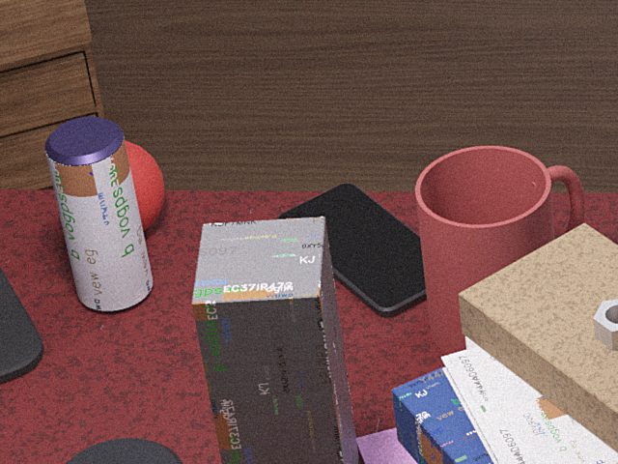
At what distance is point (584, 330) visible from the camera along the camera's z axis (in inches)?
50.52

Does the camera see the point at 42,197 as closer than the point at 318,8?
Yes

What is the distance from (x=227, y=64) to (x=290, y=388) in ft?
6.01

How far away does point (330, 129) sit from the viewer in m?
3.01

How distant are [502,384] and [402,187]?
1.60 m

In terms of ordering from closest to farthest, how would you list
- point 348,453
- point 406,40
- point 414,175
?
point 348,453, point 414,175, point 406,40

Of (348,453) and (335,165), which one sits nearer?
(348,453)

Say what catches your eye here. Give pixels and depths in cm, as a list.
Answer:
- mug (480, 200): 156.0 cm

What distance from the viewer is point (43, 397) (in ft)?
5.13

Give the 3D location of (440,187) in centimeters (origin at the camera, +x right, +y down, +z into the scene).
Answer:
(8.6, -2.9, 154.0)

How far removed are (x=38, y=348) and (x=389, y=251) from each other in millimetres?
251

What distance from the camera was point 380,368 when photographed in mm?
1549

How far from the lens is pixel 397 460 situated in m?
1.47

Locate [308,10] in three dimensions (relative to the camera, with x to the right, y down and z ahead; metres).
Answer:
(-0.001, -0.305, 3.239)

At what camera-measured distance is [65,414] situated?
5.084 ft

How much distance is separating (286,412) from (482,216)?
267 mm

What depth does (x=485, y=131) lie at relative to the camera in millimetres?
2966

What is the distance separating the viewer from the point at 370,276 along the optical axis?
1.61m
